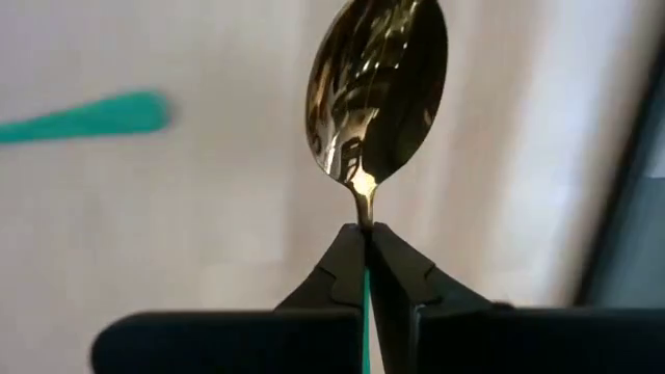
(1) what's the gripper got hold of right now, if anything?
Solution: a shiny gold spoon
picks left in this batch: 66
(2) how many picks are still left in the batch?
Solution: There are 66 picks left.
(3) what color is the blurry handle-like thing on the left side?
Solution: It's teal green.
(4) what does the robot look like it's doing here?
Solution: It seems to be picking up or moving a piece of cutlery.
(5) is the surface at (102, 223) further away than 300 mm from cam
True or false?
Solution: false
